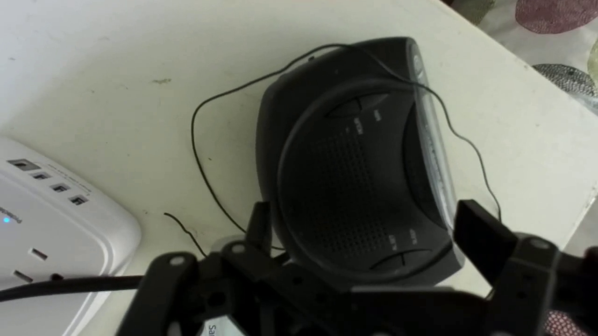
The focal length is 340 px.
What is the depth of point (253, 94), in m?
0.195
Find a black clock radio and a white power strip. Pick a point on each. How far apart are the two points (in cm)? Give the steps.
Black clock radio: at (356, 185), depth ≈ 15.8 cm
White power strip: at (69, 232), depth ≈ 15.5 cm
Offset across the image ≈ 13.2 cm
Depth offset = 15.8 - 15.5 = 0.3 cm
Distance = √(offset across the image² + depth offset²) = √(13.2² + 0.3²) = 13.2 cm
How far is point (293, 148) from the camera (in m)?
0.157
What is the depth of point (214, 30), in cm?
18.9
